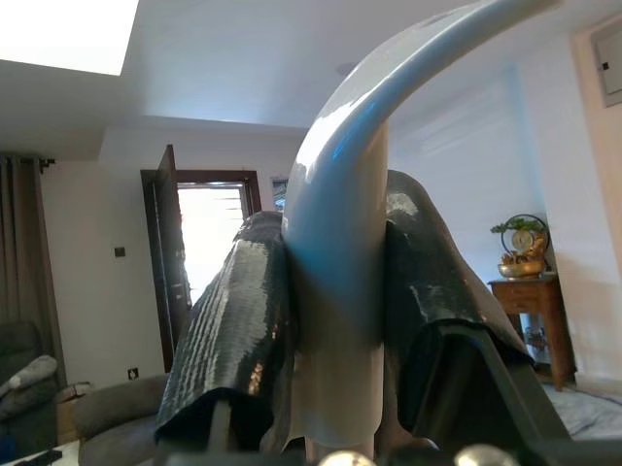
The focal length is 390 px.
What's the camera's distance to the spot at pixel x=310, y=392 (cm)? Return JSON.
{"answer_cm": 8.6}

Please report the distance between the lens and the spot at pixel x=346, y=292. Answer in cm. Return JSON.
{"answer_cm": 7.2}

Looking at this photo, what's the depth of the spot at pixel x=312, y=289 (cm)? Return JSON.
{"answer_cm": 7.4}

Estimate depth: the spot at pixel x=332, y=105. Answer in cm. Return JSON.
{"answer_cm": 7.4}

Along the viewing direction, how far away is the spot at pixel x=322, y=390 (cm)? Return JSON.
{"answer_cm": 8.4}

please estimate depth for the spot at pixel x=343, y=297
Answer in cm. Return JSON.
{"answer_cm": 7.3}

depth of the spot at pixel x=340, y=186
Answer in cm. Return JSON.
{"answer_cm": 6.6}

